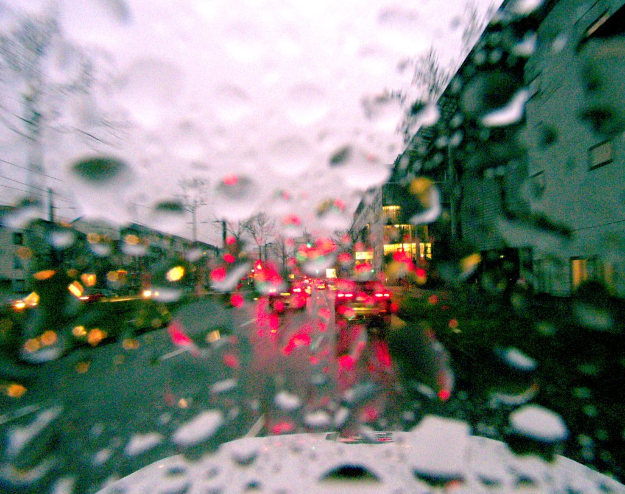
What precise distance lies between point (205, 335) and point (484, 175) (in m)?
8.79

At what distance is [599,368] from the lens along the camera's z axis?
16.9 ft

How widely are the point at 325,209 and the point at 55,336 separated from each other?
36987mm

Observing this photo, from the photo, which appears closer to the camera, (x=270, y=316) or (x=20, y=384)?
(x=20, y=384)

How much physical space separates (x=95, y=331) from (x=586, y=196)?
21902 millimetres

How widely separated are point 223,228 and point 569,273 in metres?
22.2

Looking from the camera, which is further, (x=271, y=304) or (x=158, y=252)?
(x=158, y=252)

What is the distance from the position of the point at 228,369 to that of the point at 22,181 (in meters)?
7.36

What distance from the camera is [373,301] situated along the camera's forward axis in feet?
40.7

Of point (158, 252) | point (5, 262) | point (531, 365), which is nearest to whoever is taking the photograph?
point (531, 365)

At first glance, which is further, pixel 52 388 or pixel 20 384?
pixel 20 384

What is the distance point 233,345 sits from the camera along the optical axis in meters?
10.0

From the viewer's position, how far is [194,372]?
7155 mm

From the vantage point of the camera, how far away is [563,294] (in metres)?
21.4

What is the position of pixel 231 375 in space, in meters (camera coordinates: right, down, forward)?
(-1.29, 2.07, 6.71)

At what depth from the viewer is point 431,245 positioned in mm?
74086

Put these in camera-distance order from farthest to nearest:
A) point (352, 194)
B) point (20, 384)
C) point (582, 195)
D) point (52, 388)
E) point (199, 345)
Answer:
point (352, 194) > point (582, 195) > point (199, 345) > point (20, 384) > point (52, 388)

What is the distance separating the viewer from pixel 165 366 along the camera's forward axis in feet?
25.9

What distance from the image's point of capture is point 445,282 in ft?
142

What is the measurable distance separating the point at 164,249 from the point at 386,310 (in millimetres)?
42668

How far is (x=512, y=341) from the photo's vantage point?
785 centimetres

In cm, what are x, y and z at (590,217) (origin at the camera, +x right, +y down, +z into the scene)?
(1385, -145, 1931)

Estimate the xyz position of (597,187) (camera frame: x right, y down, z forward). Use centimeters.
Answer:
(1380, -283, 1883)
